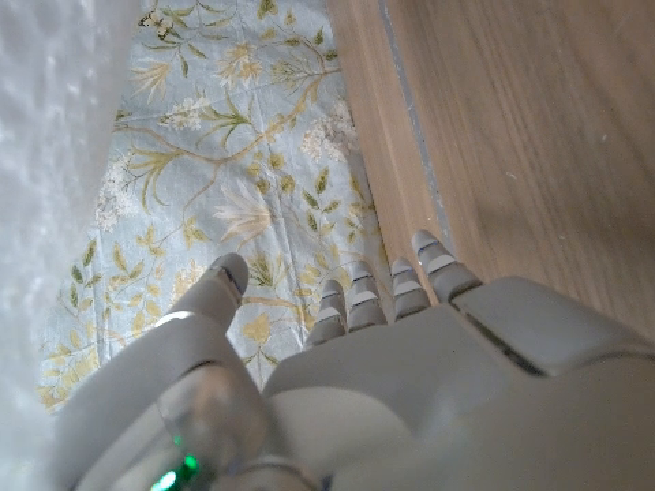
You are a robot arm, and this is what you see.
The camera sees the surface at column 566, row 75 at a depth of 13 cm.
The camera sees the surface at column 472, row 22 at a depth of 18 cm.
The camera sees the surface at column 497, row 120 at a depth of 18 cm.
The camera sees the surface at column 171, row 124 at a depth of 60 cm.
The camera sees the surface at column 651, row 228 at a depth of 11 cm.
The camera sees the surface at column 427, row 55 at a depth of 24 cm.
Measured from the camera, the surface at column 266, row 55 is 63 cm away.
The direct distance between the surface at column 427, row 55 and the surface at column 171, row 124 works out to 54 cm.
